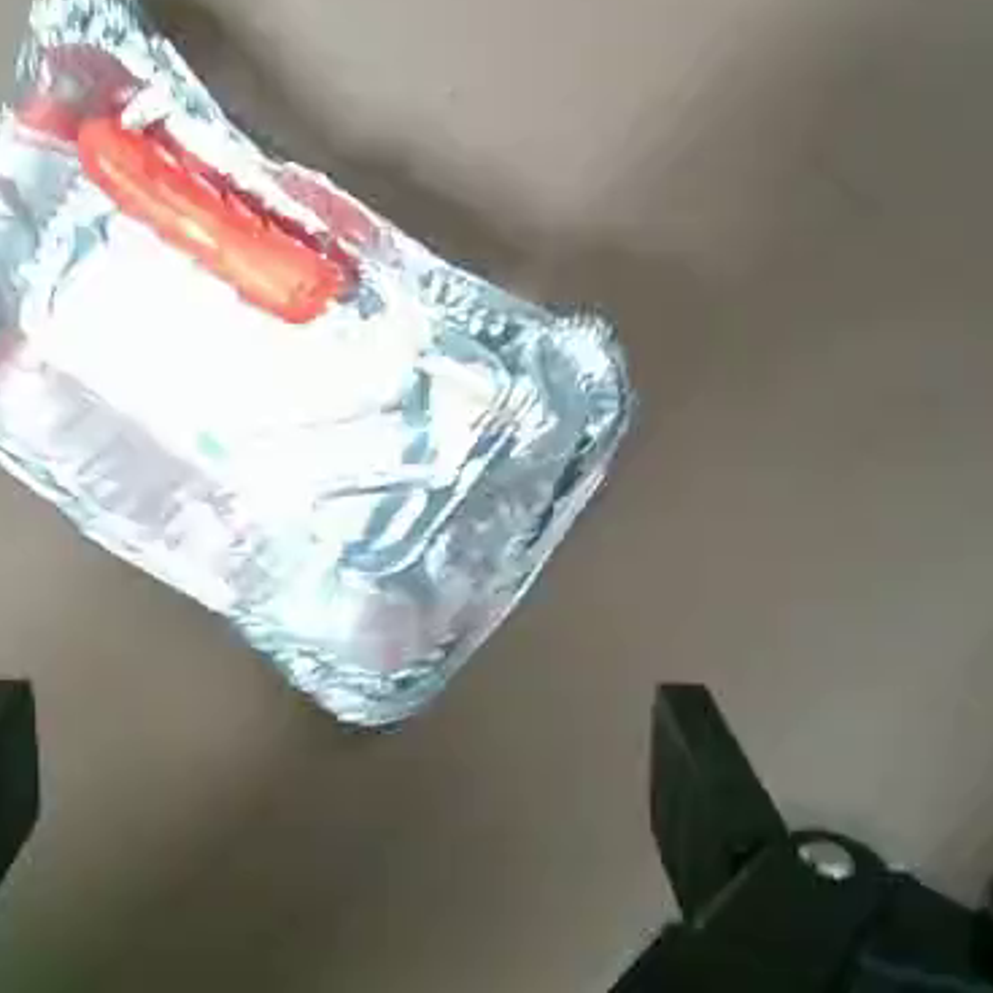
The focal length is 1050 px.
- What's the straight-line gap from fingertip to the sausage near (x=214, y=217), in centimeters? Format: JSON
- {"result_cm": 21.2}
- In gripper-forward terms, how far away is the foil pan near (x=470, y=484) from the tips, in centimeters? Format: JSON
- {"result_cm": 19.4}
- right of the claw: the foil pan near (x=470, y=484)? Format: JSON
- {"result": true}
